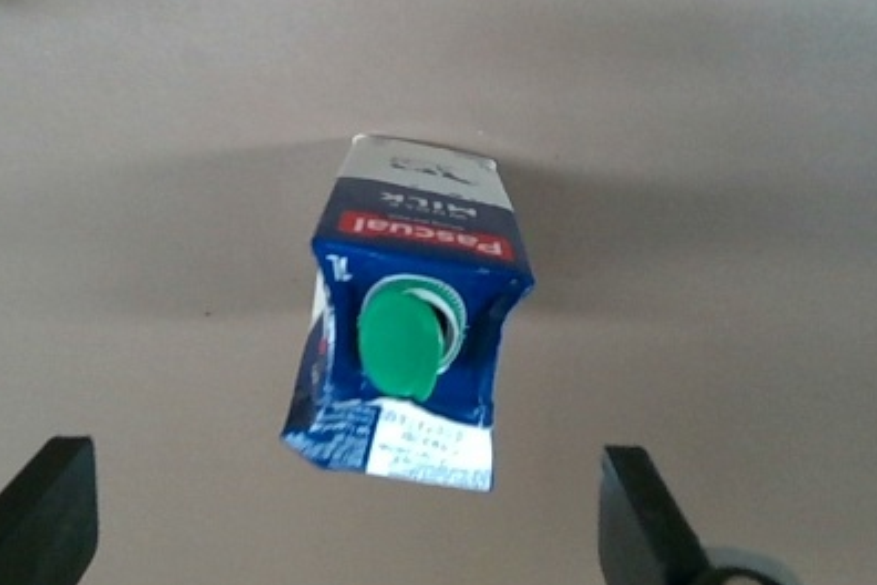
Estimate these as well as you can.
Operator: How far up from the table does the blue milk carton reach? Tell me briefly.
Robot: Its top is 8.1 inches up.
